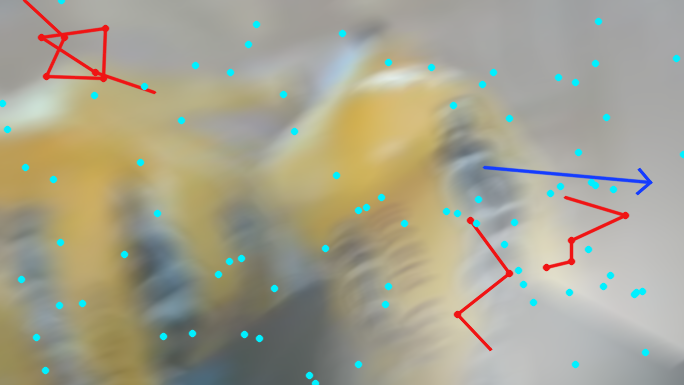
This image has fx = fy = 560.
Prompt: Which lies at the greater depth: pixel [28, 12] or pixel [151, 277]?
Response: pixel [28, 12]

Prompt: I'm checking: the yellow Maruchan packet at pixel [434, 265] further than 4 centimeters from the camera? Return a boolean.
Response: True

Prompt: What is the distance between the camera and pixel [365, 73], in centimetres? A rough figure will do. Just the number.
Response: 10

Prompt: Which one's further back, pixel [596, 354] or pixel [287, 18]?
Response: pixel [287, 18]

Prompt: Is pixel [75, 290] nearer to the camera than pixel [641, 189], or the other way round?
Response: pixel [75, 290]

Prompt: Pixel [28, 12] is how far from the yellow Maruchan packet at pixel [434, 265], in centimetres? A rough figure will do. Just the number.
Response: 18

